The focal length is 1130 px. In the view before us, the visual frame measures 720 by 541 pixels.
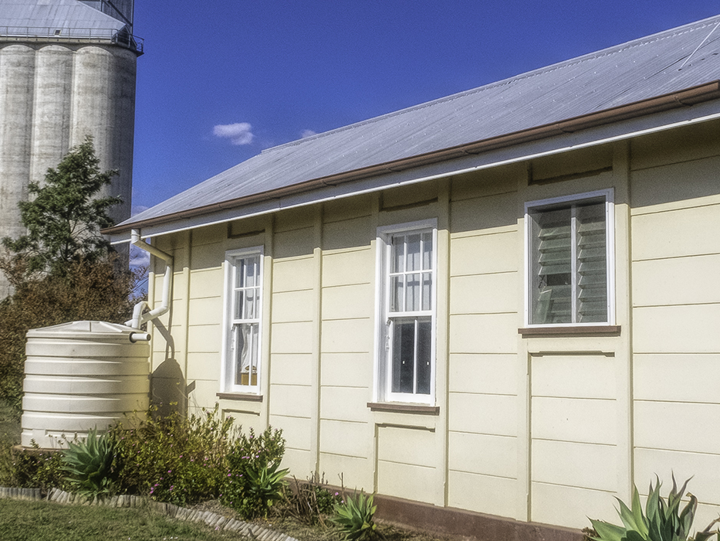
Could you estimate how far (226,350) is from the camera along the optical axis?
14.1 meters

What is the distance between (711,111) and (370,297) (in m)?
4.79

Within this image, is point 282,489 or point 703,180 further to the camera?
point 282,489

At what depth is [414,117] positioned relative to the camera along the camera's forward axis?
14.7 metres

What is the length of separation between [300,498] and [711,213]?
5449mm

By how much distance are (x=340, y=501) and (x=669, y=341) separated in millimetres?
4223

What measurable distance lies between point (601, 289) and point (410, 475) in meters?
2.97

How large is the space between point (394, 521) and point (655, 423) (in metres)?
3.50

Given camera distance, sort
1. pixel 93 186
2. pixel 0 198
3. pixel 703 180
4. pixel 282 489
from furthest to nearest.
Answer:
pixel 0 198 > pixel 93 186 > pixel 282 489 > pixel 703 180

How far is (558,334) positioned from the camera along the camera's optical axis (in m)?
9.05

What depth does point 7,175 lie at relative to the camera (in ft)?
175

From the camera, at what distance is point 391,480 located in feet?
36.1

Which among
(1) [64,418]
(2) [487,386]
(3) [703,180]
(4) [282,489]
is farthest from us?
(1) [64,418]

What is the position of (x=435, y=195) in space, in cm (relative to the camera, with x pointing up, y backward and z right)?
(71, -1062, 72)

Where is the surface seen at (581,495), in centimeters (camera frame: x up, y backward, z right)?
(-173, -880, 172)

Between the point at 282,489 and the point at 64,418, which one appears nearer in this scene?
the point at 282,489

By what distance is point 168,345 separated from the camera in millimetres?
15603

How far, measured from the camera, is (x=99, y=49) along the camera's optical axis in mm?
54416

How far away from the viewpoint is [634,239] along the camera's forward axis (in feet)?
28.0

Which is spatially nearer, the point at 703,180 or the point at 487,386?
the point at 703,180

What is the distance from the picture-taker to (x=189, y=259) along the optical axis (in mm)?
15328

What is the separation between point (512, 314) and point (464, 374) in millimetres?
833

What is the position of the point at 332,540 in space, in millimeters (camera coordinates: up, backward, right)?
(-2406, -10316, -230)
